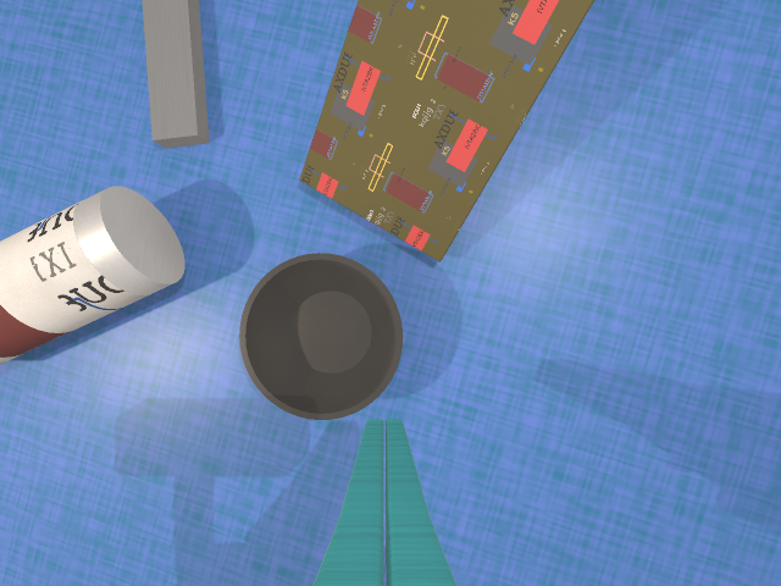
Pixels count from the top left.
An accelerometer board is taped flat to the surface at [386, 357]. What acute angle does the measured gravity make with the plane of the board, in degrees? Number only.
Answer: 31
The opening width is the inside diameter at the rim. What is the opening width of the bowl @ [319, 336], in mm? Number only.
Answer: 78
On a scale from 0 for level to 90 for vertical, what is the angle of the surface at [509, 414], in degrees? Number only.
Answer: 0
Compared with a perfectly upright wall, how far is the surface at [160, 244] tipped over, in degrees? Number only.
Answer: 0
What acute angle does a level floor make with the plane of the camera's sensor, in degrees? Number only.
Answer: 5
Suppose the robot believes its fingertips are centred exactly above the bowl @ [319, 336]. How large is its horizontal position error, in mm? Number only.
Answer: 48
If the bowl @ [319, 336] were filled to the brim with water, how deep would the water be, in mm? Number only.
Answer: 24
